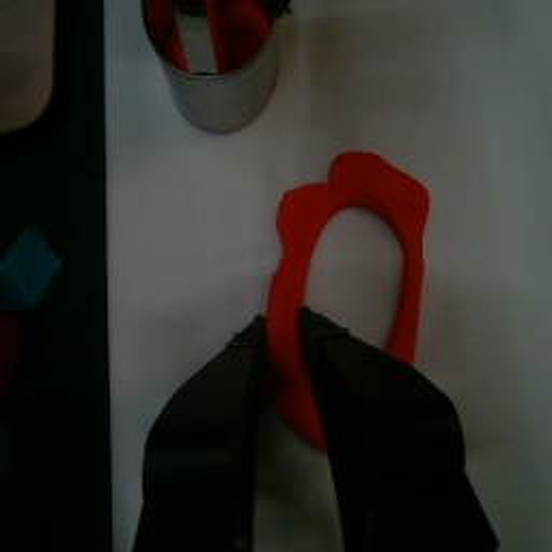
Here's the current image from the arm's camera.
The spot at (285,378) vs the spot at (126,42), which is nearer the lens?
Answer: The spot at (285,378).
The spot at (509,356) — depth?
Answer: 13.2cm.
Need depth of the spot at (318,484) from the camera.
Answer: 12.5cm.
From where this photo was taken, how far away is the spot at (7,287)?
Answer: 13.5cm.
Looking at this photo, what's the depth of the spot at (533,175)?
Answer: 14.2cm.
What distance is there between the spot at (126,42) and the spot at (7,287)?
Answer: 9.3cm.
how far is it the spot at (285,378) to the spot at (318,484)
Answer: 3.2cm.
How far off is the spot at (251,169) from whoever took this picture?
Answer: 14.1cm.
